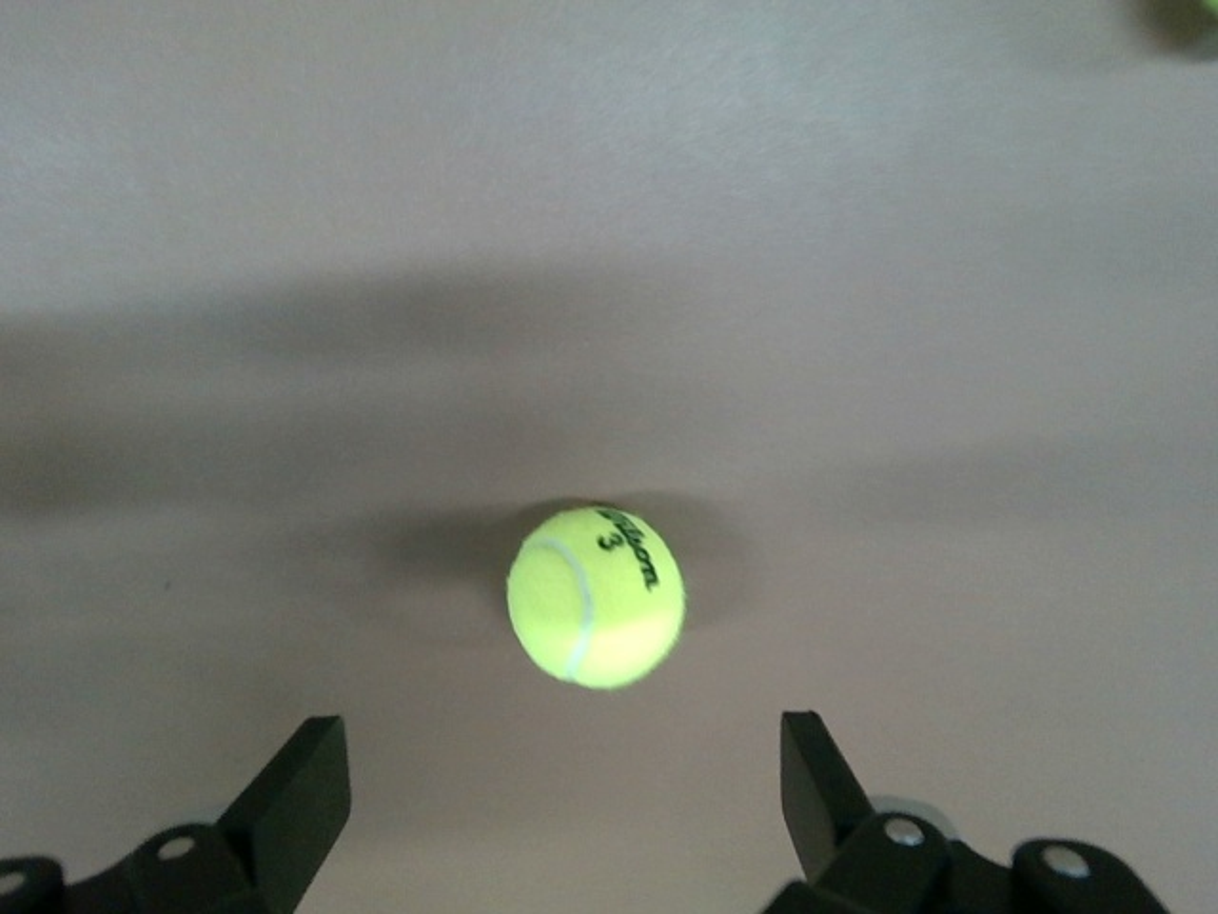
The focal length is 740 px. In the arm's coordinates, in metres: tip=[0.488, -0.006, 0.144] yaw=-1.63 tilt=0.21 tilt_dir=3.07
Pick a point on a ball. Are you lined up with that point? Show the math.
Ball: pixel (598, 595)
Going straight down, the gripper lands at: (580, 535)
Offset right in the picture ~ 0.007 m
Offset up in the picture ~ -0.017 m
Picture right, in the arm's axes = (cos(yaw), sin(yaw)) = (cos(-1.63), sin(-1.63)) = (-0.059, -0.998)
Picture up, in the arm's axes = (-sin(yaw), cos(yaw)) = (0.998, -0.059)
Move = offset right * picture right + offset up * picture up = 0.007 * (-0.059, -0.998) + (-0.017) * (0.998, -0.059) = (-0.017, -0.006) m
Goal = tip + move = (0.488, -0.006) + (-0.017, -0.006) = (0.471, -0.012) m
Length of the move = sqrt((-0.017)**2 + (-0.006)**2) = 0.018 m
Lined up (within 0.02 m)? 0.018 < 0.02, so yes
